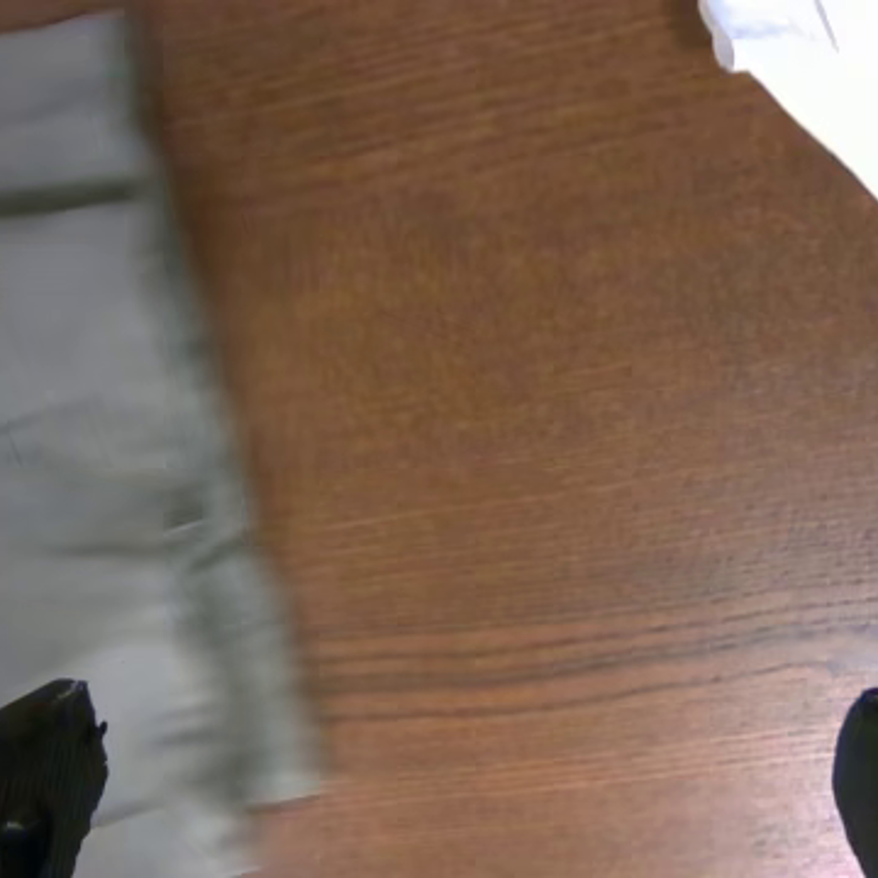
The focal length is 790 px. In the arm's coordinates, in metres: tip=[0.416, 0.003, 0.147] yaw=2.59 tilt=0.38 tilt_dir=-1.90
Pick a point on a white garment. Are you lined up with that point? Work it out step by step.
White garment: pixel (869, 69)
Spot straight below the gripper: (515, 518)
Offset right in the image ≈ 0.101 m
Offset up in the image ≈ 0.134 m
Image right, in the arm's axes = (cos(yaw), sin(yaw)) = (cos(2.59), sin(2.59)) = (-0.852, 0.524)
Image up, in the arm's axes = (-sin(yaw), cos(yaw)) = (-0.524, -0.852)
Move = offset right × image right + offset up × image up = 0.101 × (-0.852, 0.524) + 0.134 × (-0.524, -0.852) = (-0.156, -0.061) m
New position = tip + move = (0.416, 0.003) + (-0.156, -0.061) = (0.260, -0.058) m
Length of the move = √((-0.156)² + (-0.061)²) = 0.168 m
Lined up (within 0.02 m)? 0.168 ≥ 0.02, so no
